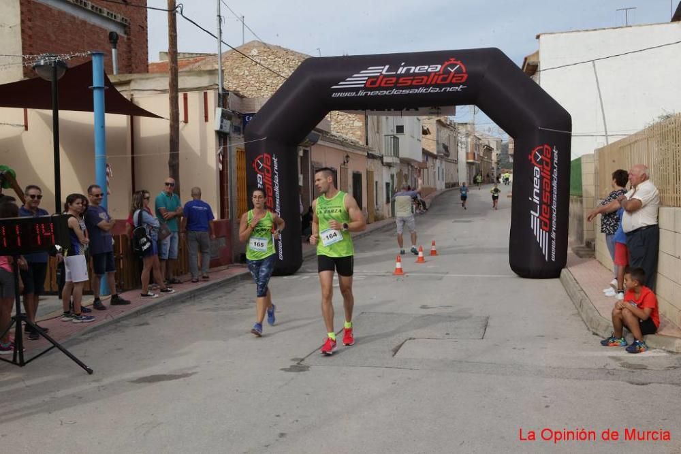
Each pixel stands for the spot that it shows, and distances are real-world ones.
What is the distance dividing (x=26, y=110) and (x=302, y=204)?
30.5 feet

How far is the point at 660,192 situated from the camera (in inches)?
307

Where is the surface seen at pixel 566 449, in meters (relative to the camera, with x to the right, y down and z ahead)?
(1.37, 1.35, 3.89)

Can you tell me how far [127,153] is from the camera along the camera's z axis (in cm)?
1470

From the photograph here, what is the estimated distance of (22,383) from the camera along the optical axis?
566 centimetres

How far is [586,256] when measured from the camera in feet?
45.5

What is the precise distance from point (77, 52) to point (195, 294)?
1185 cm

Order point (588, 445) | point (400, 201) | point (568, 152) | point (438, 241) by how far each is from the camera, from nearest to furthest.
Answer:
point (588, 445)
point (568, 152)
point (400, 201)
point (438, 241)

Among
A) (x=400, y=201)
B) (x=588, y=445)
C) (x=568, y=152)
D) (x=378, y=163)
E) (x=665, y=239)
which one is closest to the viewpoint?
(x=588, y=445)

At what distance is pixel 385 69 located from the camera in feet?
39.8

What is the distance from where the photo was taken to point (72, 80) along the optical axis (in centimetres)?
1144

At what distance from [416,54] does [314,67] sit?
1950 mm

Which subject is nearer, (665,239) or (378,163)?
(665,239)

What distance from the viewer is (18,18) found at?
1620cm

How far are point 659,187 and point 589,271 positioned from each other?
12.8 ft

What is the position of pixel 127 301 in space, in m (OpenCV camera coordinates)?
(-3.10, 1.08, 9.34)

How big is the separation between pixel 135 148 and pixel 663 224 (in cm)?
1158

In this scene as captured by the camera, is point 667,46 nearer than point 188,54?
Yes

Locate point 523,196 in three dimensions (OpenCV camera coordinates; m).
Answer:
(3.32, -0.56, 11.66)

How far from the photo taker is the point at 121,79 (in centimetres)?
1498

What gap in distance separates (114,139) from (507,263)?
9.35 m

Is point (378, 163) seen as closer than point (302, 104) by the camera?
No

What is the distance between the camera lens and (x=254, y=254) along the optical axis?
747 cm
